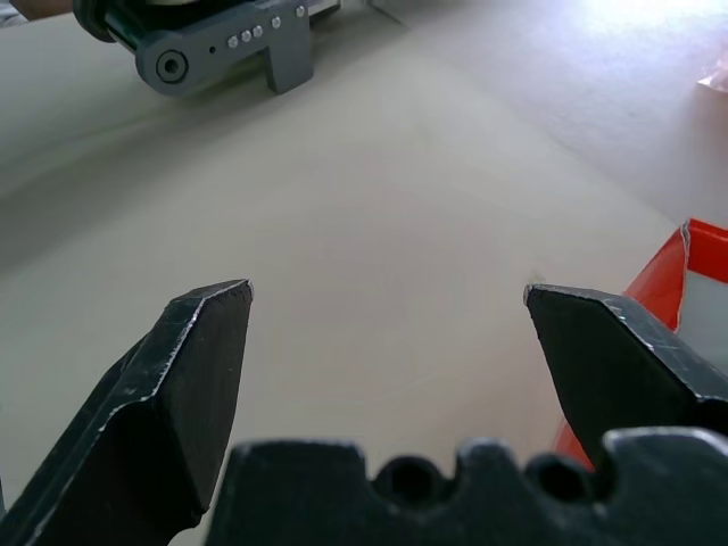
Q1. distance camera point (x=162, y=73)
(Unit: cm)
A1. Approx. 28.2 centimeters

Q2. Need to know the nearer one: point (x=232, y=120) or point (x=628, y=29).
A2. Point (x=232, y=120)

Q3. What's the z-distance of point (x=497, y=31) from the camera? (Unit: cm)
A3. Approx. 42.8 centimeters

